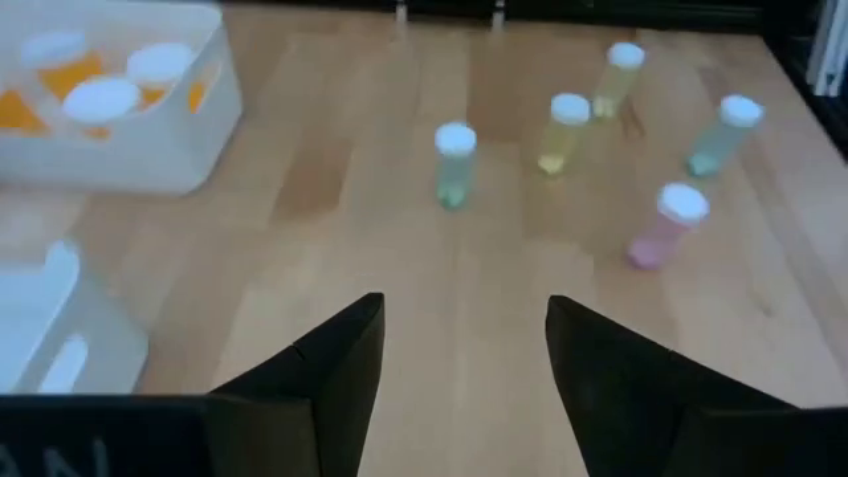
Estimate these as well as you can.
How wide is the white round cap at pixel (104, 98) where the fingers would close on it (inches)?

2 inches

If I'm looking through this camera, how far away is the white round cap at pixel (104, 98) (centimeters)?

28 centimeters

